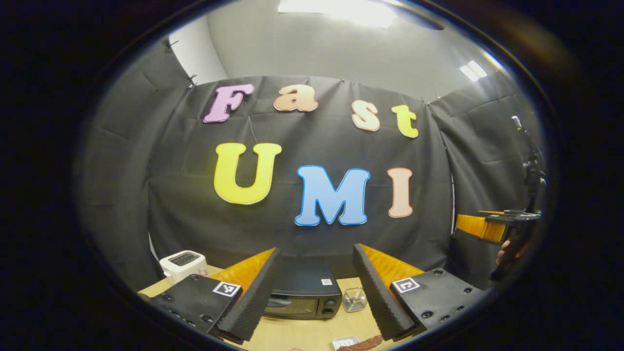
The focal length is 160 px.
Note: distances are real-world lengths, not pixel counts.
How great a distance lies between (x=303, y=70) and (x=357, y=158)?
1.626 metres

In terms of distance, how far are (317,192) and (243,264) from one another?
2.026ft

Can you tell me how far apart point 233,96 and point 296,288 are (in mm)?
1169

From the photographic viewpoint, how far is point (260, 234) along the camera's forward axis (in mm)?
663

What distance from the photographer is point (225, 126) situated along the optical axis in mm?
734

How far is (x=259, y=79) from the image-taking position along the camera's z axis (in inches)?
31.76

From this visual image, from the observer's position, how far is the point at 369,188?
0.742 m

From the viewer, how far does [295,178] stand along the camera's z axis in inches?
28.33

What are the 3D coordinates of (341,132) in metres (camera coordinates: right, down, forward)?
(0.154, -0.279, 0.780)

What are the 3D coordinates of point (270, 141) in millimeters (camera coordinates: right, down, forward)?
(-210, -217, 746)

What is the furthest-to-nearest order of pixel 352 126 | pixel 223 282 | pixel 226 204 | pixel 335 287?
pixel 352 126, pixel 226 204, pixel 335 287, pixel 223 282

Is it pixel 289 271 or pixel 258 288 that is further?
pixel 289 271

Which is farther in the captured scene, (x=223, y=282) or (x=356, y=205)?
(x=356, y=205)

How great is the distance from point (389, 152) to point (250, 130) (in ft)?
2.528

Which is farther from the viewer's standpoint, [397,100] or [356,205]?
[397,100]

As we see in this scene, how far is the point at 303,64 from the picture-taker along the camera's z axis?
1.408 m

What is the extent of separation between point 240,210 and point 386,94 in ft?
4.075

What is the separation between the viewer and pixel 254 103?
2.537 feet

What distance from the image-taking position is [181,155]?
680mm

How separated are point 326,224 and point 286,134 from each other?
1.760ft

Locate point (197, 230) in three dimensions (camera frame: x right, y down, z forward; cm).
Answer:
(-62.4, 31.4, 63.6)

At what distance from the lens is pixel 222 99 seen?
759mm

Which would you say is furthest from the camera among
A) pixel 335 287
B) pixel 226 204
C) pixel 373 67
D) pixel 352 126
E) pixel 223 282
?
pixel 373 67
